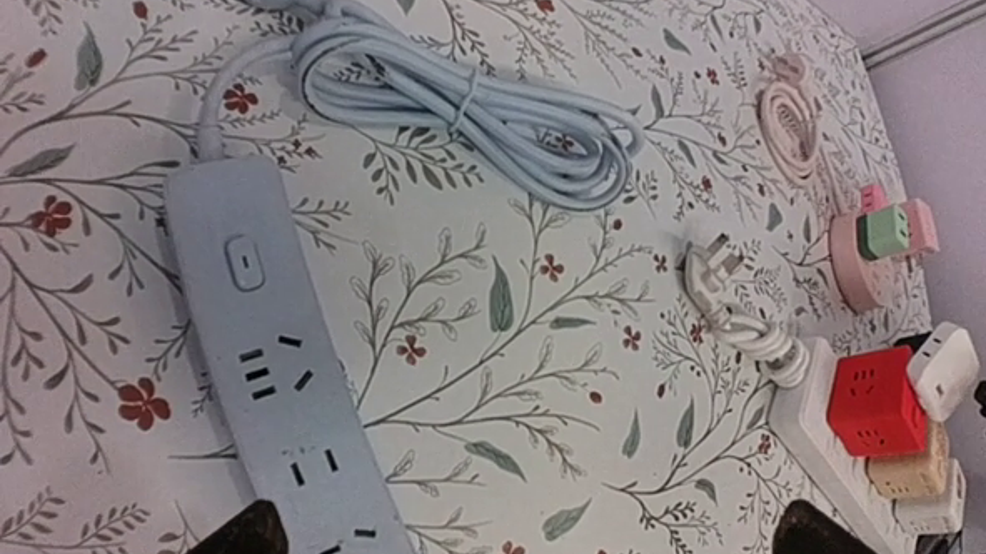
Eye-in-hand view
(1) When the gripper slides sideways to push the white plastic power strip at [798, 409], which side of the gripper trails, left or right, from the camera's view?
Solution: left
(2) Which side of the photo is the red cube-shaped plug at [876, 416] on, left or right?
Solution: right
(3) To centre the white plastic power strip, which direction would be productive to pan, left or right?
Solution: right
